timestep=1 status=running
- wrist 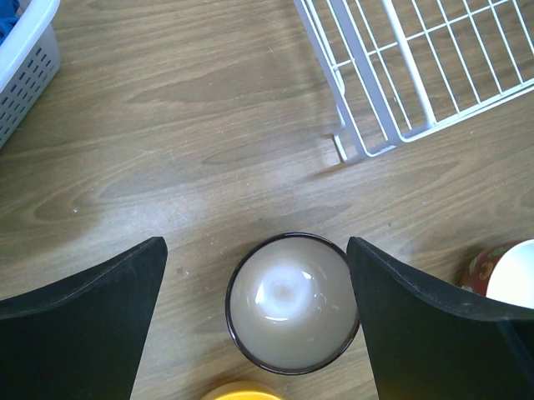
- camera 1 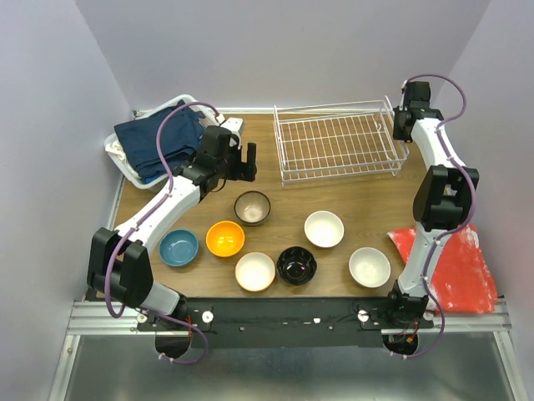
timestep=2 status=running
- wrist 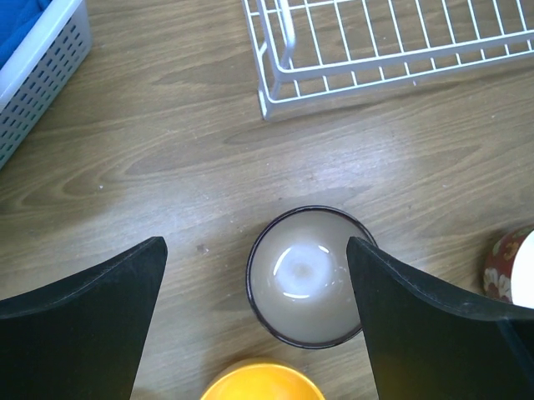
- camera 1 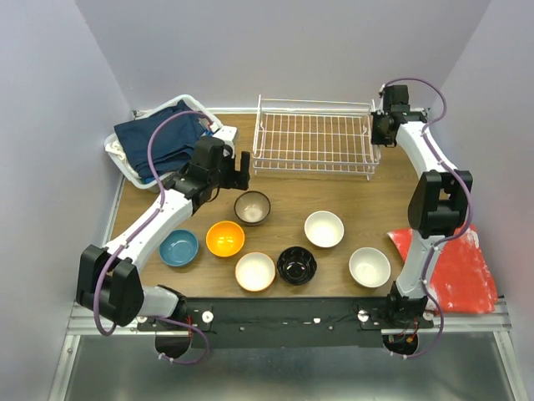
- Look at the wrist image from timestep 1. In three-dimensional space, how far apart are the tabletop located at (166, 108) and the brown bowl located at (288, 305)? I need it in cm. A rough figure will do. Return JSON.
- {"estimate_cm": 22}
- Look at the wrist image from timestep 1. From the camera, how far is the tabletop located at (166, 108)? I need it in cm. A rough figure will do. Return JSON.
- {"estimate_cm": 31}
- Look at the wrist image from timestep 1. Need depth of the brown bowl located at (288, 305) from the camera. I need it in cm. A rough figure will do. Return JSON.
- {"estimate_cm": 31}
